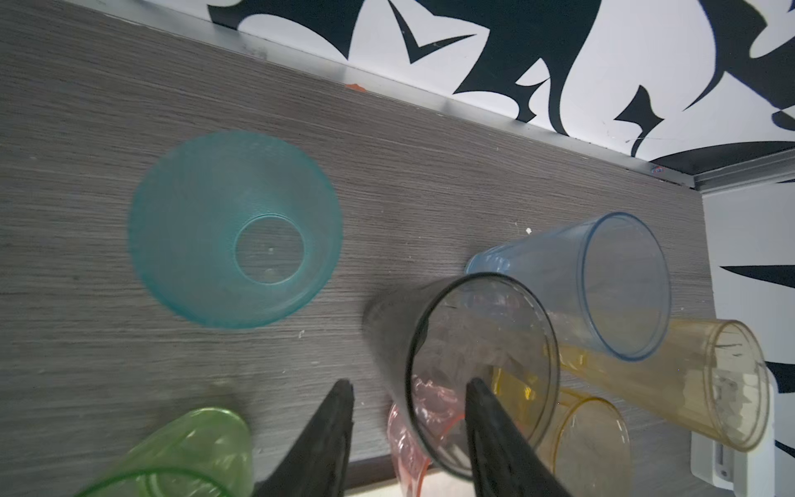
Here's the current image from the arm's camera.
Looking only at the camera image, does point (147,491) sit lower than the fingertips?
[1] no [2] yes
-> 2
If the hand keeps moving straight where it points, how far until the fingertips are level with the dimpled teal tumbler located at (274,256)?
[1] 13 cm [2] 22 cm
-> 1
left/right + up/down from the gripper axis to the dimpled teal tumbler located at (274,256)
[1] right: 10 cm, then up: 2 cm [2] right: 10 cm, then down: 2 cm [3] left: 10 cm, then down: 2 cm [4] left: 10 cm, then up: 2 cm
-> 3
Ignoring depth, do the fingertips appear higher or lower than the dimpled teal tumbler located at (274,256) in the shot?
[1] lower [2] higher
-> 1
